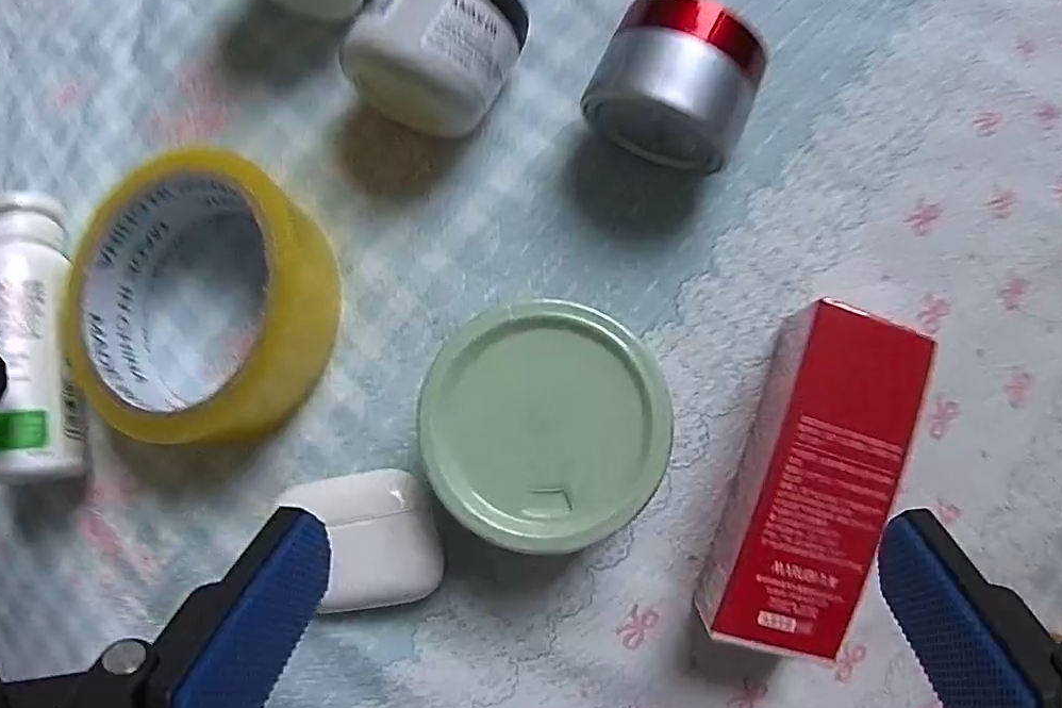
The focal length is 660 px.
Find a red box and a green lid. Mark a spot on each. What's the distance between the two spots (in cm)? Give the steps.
Red box: at (790, 566), depth ≈ 17.3 cm
Green lid: at (542, 402), depth ≈ 17.3 cm
Difference across the image ≈ 8.5 cm
Depth difference = 17.3 - 17.3 = 0.0 cm
Distance = √(difference across the image² + depth difference²) = √(8.5² + 0.0²) = 8.5 cm
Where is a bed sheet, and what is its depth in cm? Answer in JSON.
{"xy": [1026, 133], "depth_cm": 23.5}
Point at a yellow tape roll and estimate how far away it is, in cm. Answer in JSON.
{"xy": [193, 186], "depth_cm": 19.1}
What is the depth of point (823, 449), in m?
0.177
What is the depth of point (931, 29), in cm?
24.1
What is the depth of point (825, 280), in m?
0.223
